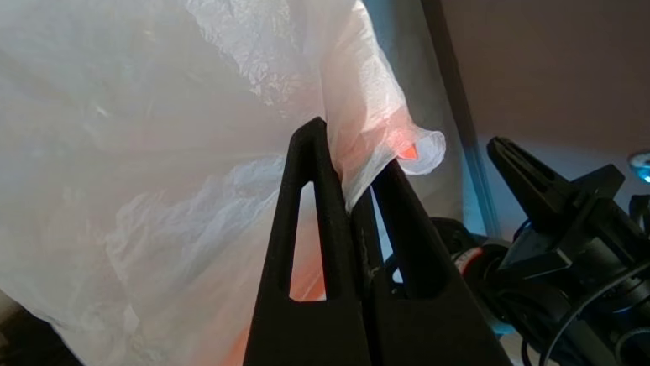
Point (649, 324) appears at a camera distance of 38cm.
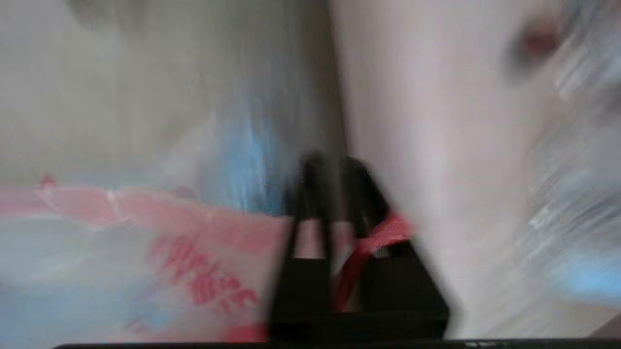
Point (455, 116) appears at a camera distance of 28cm.
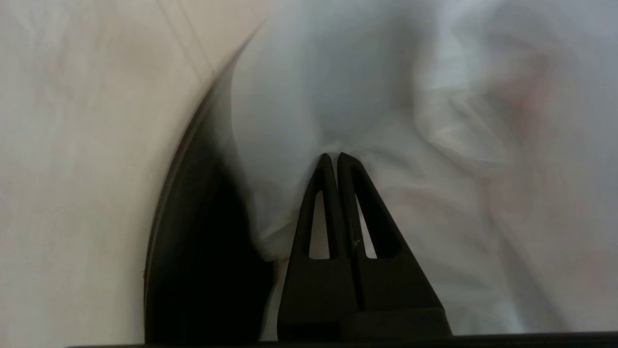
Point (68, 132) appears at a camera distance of 29cm.
